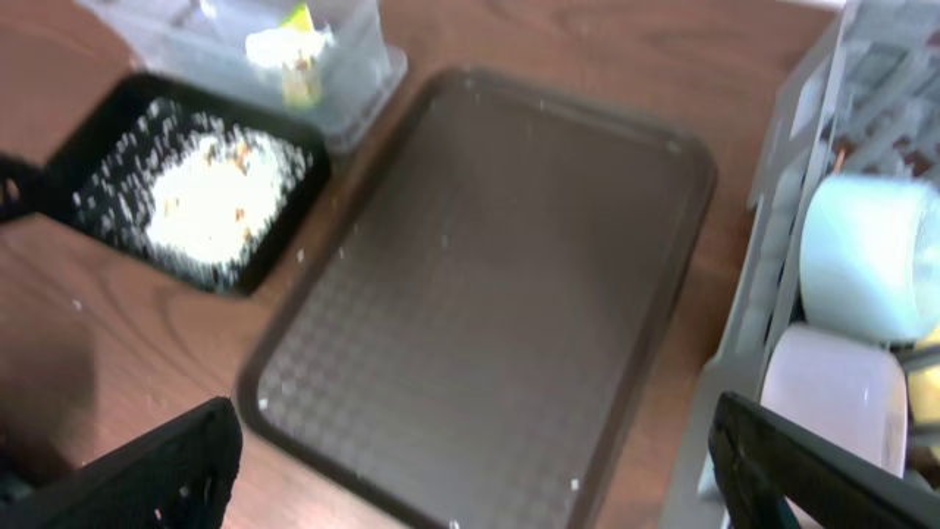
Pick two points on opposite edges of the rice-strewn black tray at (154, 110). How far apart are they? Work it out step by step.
True span ~ 18.4 cm
Edges: (145, 261), (222, 97)
Span in the image = sqrt((222 - 145)**2 + (261 - 97)**2) = 181 px
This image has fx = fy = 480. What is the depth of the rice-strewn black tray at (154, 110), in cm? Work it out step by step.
Distance from the camera = focal length * true span / span in the image = 480 * 18.4 / 181 = 48.8 cm
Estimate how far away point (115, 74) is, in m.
0.572
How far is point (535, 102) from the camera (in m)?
0.484
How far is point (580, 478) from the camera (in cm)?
35.0
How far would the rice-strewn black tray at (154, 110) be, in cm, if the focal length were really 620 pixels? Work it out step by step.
Distance from the camera = focal length * true span / span in the image = 620 * 18.4 / 181 = 63.0 cm
